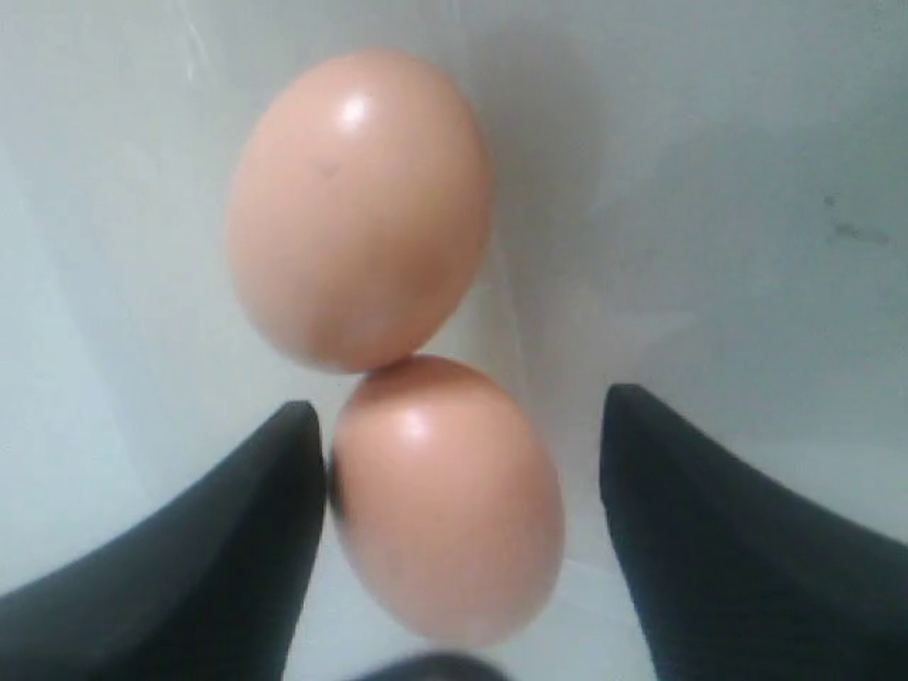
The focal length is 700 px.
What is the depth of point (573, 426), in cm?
15.7
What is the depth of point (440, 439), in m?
0.109
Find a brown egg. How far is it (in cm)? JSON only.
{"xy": [361, 206], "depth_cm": 9.7}
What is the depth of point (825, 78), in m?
0.103
